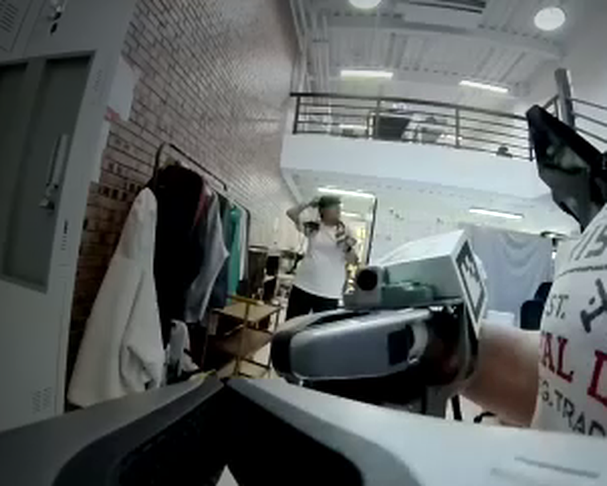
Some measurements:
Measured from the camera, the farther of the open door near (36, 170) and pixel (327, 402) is the open door near (36, 170).
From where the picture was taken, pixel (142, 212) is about 117.8 centimetres away.
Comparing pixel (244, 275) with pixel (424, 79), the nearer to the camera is pixel (244, 275).
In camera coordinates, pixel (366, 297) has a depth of 24.0 centimetres.
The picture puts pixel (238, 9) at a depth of 257.5 centimetres.
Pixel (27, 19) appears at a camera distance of 38.6 centimetres.
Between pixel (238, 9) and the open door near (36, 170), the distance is 314.3 centimetres.
